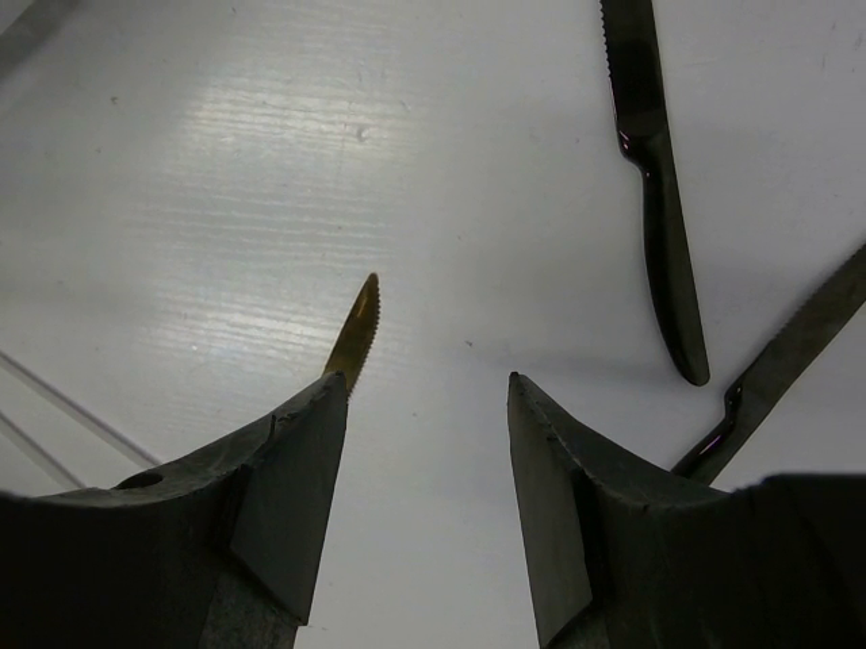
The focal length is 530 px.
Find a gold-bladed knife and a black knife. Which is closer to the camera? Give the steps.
Gold-bladed knife: at (355, 325), depth ≈ 23.7 cm
Black knife: at (659, 203), depth ≈ 21.4 cm
Depths: 21.4 < 23.7
Closer: black knife
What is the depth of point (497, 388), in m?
0.238
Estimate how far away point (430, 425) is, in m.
0.244
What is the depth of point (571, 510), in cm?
7.3
